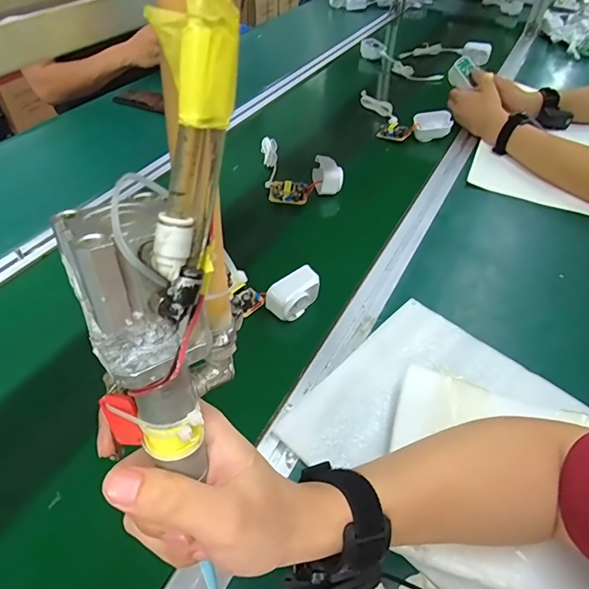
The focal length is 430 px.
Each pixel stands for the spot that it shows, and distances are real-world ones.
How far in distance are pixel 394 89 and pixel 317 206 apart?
67.8cm

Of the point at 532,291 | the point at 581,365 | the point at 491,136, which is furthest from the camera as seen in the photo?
the point at 491,136

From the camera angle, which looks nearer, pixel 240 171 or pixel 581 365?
pixel 581 365

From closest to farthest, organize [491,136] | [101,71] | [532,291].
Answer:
[532,291] → [491,136] → [101,71]

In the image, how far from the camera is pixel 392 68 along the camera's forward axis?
1.194m

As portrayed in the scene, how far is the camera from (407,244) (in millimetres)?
641

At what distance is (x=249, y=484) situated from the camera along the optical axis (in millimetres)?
215

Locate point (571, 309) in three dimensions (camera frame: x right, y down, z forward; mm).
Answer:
(364, 20, 572)

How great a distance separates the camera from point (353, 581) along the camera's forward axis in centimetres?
26.3

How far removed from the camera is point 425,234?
0.650 m

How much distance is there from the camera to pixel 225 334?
18.9cm

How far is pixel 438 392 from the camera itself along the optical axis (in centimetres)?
43.6

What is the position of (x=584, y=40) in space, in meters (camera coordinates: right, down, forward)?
(0.913, -0.800, 1.369)

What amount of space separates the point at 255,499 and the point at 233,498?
14mm

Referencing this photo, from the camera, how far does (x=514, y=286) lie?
23.44 inches

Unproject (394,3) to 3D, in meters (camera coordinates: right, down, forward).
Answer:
(0.373, -1.087, 1.623)

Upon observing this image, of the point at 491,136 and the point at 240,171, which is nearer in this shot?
the point at 240,171

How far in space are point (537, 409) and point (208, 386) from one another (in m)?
0.368

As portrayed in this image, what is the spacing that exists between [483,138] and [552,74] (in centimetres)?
80.8

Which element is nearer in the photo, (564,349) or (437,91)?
(564,349)

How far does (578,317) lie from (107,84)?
111.1 centimetres

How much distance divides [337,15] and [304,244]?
1.437 m

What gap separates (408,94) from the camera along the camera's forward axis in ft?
3.862
